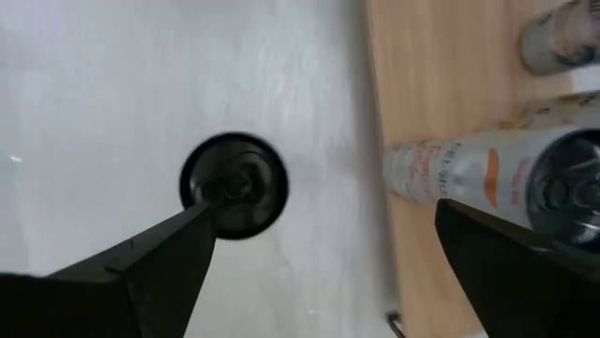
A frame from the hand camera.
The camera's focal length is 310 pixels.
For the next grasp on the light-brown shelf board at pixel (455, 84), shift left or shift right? right
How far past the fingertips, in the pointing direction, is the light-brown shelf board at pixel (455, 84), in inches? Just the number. 7.5
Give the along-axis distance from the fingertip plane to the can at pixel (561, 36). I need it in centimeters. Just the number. 17.2
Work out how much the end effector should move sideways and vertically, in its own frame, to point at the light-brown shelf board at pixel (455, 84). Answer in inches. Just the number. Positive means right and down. [5.2, -1.2]
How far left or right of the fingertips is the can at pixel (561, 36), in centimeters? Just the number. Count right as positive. 20.2
